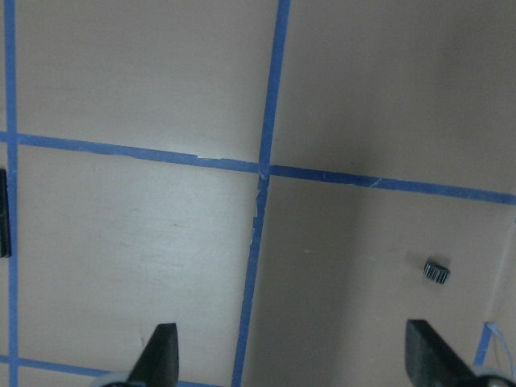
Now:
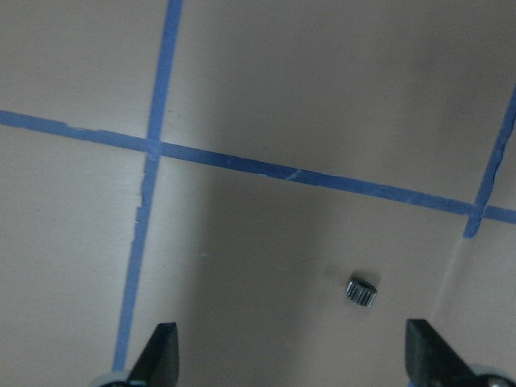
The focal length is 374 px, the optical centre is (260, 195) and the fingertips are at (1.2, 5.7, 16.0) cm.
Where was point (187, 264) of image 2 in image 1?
[294, 260]
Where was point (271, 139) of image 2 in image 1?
[356, 157]
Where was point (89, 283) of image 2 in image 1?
[216, 280]
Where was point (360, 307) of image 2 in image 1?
[436, 285]
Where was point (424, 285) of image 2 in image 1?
[486, 264]
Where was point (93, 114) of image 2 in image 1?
[217, 147]
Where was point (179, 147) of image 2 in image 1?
[284, 168]
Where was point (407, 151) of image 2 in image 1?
[465, 157]
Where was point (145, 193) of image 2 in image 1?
[259, 205]
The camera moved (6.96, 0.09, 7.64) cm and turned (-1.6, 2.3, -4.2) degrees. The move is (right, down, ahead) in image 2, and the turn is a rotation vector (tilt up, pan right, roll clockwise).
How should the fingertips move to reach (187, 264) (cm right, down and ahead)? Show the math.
In image 1: (294, 260)
Lens distortion: small
With the camera's turn undone = (294, 260) rotated by (1.6, -2.3, 4.2) degrees = (274, 251)
Disparity in x = 274 − 187 = 87 px
Pixels from centre = 274 − 260 = 14 px
Depth = (focal length × move right − pixels from centre × move ahead) / disparity = (374 × 6.96 − 14 × 7.64) / 87 = (2603.04 − 106.96) / 87 = 2496.08 / 87 = 28.7 cm
Right of the camera = (x − centre x) × depth / focal length = (187 − 260) × 28.7 / 374 = -5.6 cm
Down from the camera = (y − centre y) × depth / focal length = (264 − 195) × 28.7 / 374 = 5.3 cm
Offset = (right, down, depth) − fingertips = (-5.6, 5.3, 28.7) − (1.2, 5.7, 16.0) = (-6.8, -0.4, 12.7) cm
Is that point where the fingertips would close? no
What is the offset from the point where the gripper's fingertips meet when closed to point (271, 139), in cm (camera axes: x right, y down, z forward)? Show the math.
In image 1: (356, 157)
Lens distortion: small
With the camera's turn undone = (356, 157) rotated by (1.6, -2.3, 4.2) degrees = (343, 153)
Disparity in x = 343 − 271 = 72 px
Pixels from centre = 343 − 260 = 83 px
Depth = (focal length × move right − pixels from centre × move ahead) / disparity = (374 × 6.96 − 83 × 7.64) / 72 = (2603.04 − 634.12) / 72 = 1968.92 / 72 = 27.3 cm
Right of the camera = (x − centre x) × depth / focal length = (271 − 260) × 27.3 / 374 = 0.8 cm
Down from the camera = (y − centre y) × depth / focal length = (139 − 195) × 27.3 / 374 = -4.1 cm
Offset = (right, down, depth) − fingertips = (0.8, -4.1, 27.3) − (1.2, 5.7, 16.0) = (-0.4, -9.8, 11.3) cm
Is that point where the fingertips would close? no
